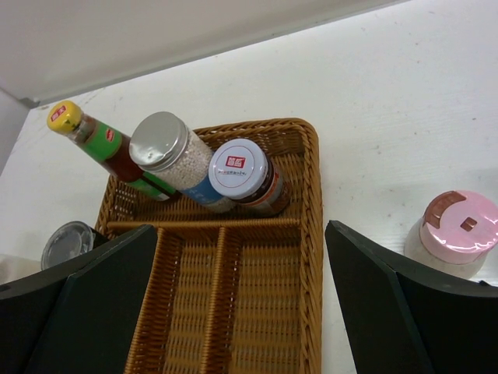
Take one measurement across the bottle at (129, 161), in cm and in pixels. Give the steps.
True size ~ 18.4 cm
Edge pixels: (54, 106), (176, 197)
Size in the image = sqrt((176 - 54)**2 + (197 - 106)**2) = 152 px
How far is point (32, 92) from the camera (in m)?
0.747
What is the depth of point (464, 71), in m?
0.367
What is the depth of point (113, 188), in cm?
42.3
